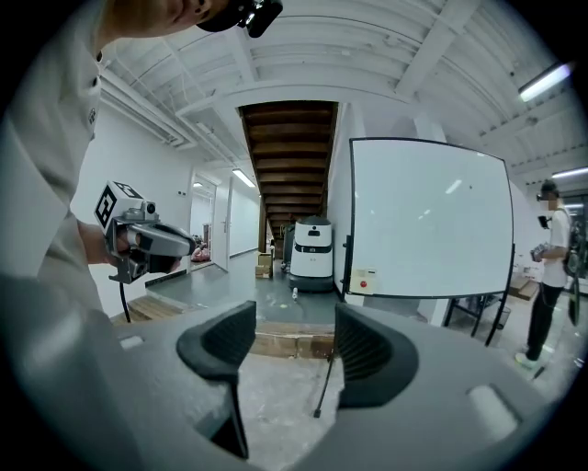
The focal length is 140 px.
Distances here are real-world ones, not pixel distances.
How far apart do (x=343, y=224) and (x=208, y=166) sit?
3.053 m

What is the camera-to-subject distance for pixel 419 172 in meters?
0.566

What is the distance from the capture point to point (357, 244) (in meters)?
0.693

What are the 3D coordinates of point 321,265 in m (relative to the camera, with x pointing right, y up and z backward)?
(0.353, -0.438, -1.881)

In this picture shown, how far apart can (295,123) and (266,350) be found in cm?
271.6

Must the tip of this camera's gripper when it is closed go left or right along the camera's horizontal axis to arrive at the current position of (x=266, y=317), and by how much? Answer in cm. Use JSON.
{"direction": "left", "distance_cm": 28.2}

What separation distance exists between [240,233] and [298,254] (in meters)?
3.277

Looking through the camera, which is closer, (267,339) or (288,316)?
(267,339)

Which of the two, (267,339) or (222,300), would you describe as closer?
(267,339)

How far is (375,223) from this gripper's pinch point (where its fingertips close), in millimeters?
706

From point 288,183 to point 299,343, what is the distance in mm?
2449

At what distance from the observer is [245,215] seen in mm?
4912

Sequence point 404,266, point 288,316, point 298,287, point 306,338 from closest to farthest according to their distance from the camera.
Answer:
1. point 404,266
2. point 306,338
3. point 288,316
4. point 298,287

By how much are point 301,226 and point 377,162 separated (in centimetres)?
138.0

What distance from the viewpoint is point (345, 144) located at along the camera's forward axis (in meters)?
1.548

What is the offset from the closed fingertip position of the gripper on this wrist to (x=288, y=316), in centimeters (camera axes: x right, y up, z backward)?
(-7.1, -79.7, -118.6)

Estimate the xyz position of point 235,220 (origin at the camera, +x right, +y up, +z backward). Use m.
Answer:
(-1.920, 0.435, -4.213)

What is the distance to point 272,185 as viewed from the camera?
8.467 ft

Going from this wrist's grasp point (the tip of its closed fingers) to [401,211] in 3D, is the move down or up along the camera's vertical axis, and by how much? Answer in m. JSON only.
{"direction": "up", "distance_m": 0.171}

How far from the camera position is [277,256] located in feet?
12.686

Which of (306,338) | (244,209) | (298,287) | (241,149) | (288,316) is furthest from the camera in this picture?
(244,209)

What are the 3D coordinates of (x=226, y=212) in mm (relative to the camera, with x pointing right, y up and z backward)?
(-1400, 443, -2615)

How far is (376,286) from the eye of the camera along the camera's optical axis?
25.65 inches

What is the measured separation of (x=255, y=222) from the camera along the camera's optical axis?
5.191 meters

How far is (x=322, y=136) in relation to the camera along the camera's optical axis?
175.4cm

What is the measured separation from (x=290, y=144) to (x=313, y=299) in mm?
2229

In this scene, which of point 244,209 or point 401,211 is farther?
point 244,209
